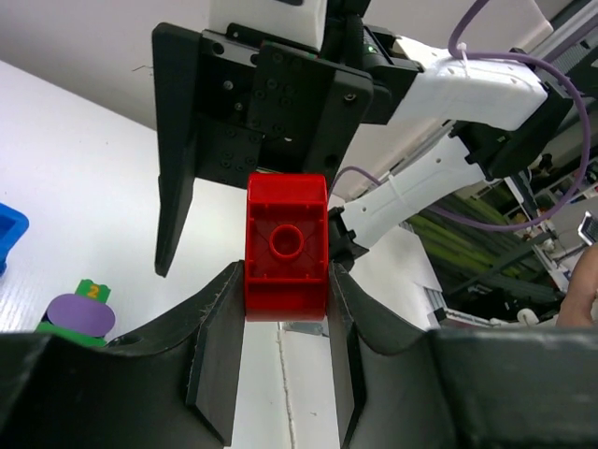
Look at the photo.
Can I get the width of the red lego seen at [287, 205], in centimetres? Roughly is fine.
Around 3 centimetres across.
